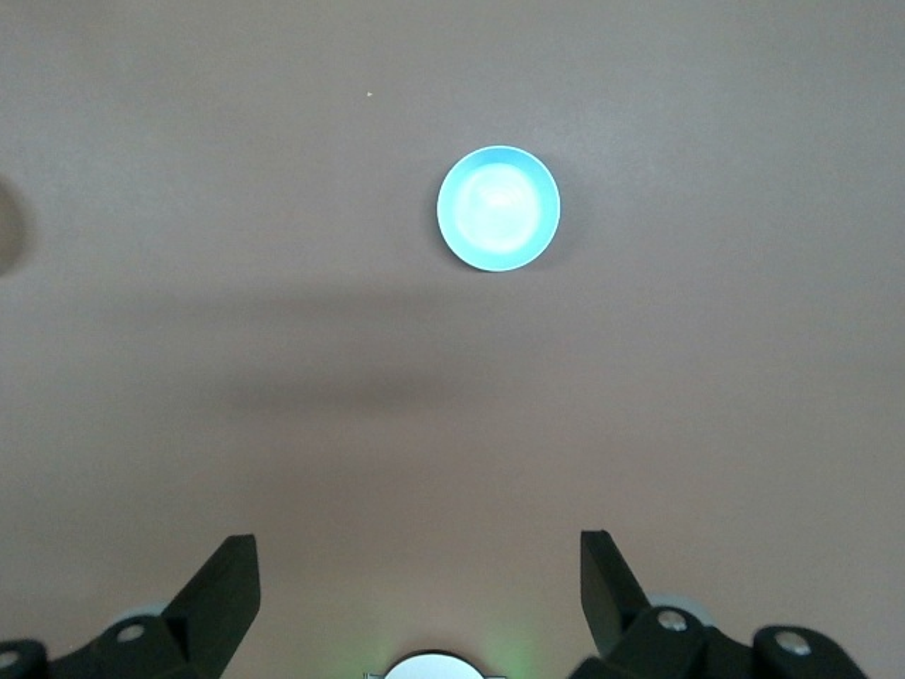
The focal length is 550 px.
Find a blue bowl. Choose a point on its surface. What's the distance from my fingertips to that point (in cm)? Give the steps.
Where the fingertips would meet: pixel (420, 541), depth ≈ 16.4 cm
Blue bowl: pixel (498, 204), depth ≈ 56.7 cm
Ahead = object depth - fingertip depth = 56.7 - 16.4 = 40.3 cm
Right of the fingertips ≈ 5.5 cm
Down from the fingertips ≈ -20.2 cm
Total distance = sqrt(ahead^2 + right^2 + down^2) = sqrt(40.3^2 + 5.5^2 + (-20.2)^2) = 45.4 cm
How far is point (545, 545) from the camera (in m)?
0.65
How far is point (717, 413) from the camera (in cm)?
61.1
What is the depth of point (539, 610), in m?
0.67
